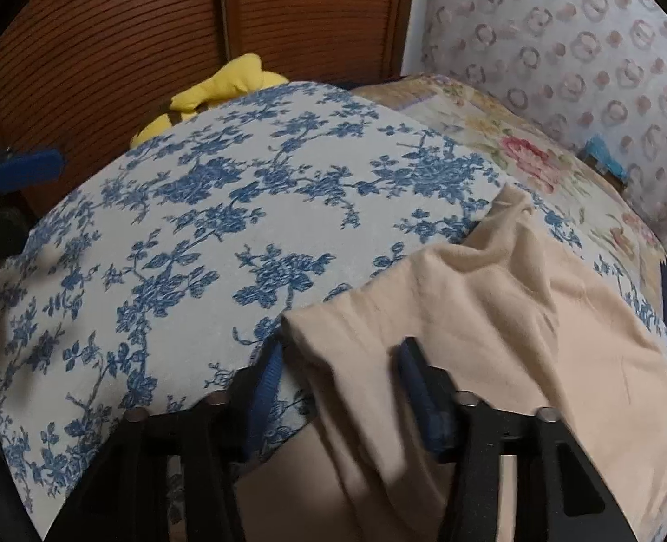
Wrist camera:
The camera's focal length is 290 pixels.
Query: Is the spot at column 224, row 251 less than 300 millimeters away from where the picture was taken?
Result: Yep.
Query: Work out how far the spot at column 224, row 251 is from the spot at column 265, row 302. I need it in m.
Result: 0.043 meters.
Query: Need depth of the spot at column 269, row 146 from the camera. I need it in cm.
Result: 21.8 centimeters.
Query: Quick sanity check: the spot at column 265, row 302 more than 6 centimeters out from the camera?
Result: Yep.
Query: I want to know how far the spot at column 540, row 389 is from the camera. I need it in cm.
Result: 9.3 centimeters.
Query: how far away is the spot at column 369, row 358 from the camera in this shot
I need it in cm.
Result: 11.0 centimeters.
